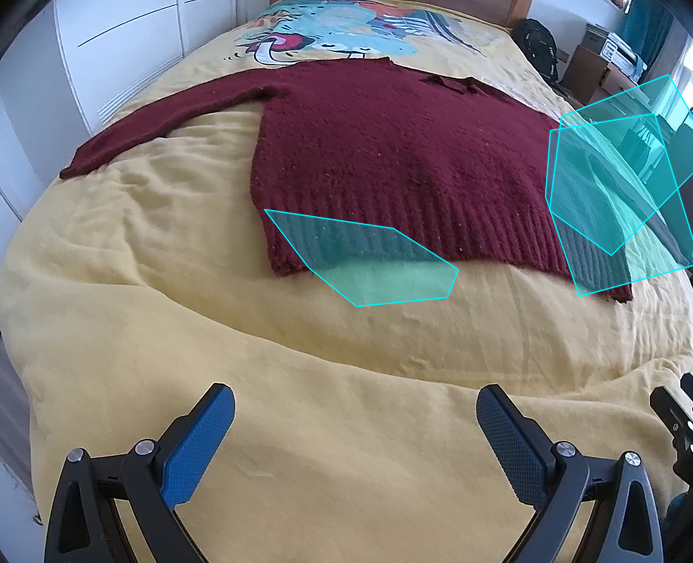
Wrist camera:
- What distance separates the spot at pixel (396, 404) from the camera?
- Approx. 0.160 meters.
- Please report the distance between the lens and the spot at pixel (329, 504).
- Approx. 0.123 meters.
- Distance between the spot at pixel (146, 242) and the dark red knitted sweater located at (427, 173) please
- Approx. 0.279 meters.
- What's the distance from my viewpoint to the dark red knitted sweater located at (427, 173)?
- Approx. 0.261 meters.
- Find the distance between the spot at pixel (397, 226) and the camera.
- Approx. 0.234 meters.
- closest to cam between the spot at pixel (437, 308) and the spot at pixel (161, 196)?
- The spot at pixel (437, 308).
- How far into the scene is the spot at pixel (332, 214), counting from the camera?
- Approx. 0.233 meters.
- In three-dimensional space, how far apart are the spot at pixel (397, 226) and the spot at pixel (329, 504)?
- Approx. 0.208 meters.
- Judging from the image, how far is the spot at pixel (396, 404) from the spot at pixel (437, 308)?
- Approx. 0.083 meters.
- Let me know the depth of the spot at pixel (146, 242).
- Approx. 0.223 meters.
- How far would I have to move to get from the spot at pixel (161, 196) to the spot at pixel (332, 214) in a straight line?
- Approx. 0.188 meters.
